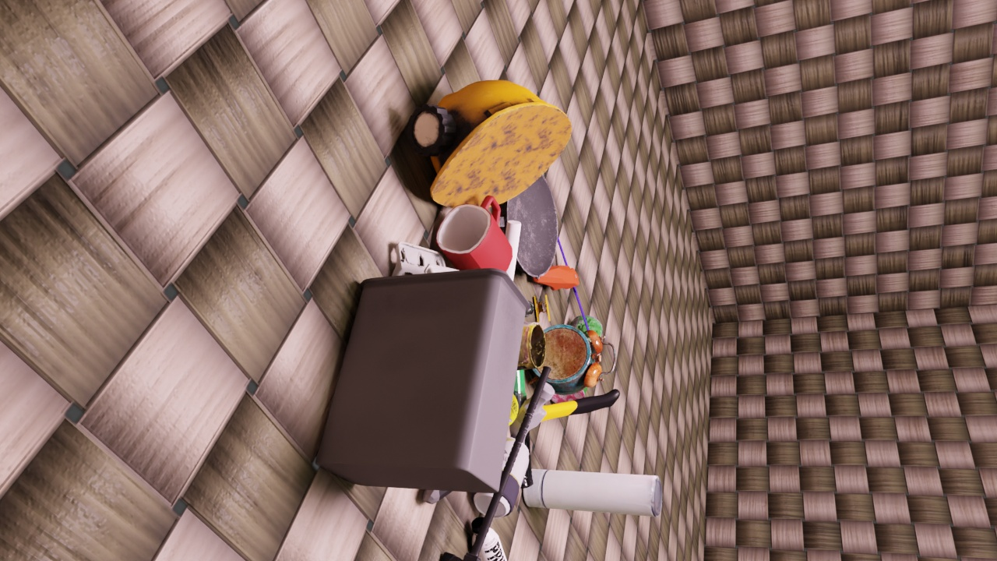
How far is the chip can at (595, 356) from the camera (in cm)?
146.8
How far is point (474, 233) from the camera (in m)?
1.012
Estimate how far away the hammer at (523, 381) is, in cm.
122.4
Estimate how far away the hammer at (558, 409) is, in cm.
122.9
